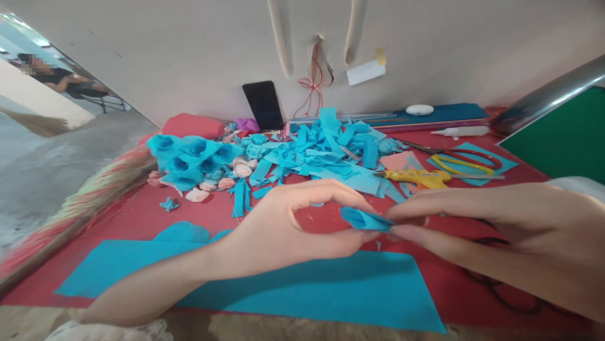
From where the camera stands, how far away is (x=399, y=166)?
0.317 meters

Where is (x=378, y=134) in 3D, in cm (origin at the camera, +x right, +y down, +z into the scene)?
(19.7, -11.2, 35.5)

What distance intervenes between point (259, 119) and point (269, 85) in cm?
11.1

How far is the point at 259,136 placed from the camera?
375mm

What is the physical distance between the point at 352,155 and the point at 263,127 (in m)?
0.280

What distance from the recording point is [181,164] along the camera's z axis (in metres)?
0.279

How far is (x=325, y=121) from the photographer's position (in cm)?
33.8

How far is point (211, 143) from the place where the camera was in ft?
0.934

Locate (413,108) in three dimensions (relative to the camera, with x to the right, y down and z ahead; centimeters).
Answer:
(32.2, -22.0, 40.5)

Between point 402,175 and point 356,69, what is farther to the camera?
point 356,69

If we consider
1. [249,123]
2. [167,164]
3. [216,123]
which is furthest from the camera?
[249,123]

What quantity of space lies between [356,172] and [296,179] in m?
0.128

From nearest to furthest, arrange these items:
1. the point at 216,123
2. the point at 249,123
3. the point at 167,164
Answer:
the point at 167,164 < the point at 216,123 < the point at 249,123

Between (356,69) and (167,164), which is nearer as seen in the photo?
(167,164)

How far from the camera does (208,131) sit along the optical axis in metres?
0.365

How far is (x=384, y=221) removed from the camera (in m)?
0.088

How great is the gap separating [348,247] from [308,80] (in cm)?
42.8

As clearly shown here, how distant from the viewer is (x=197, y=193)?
0.965 feet

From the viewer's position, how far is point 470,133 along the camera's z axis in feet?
1.155

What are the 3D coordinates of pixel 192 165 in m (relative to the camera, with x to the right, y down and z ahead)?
(-0.198, -0.010, 0.285)

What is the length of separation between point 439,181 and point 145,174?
0.621 m

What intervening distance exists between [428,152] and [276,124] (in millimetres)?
392
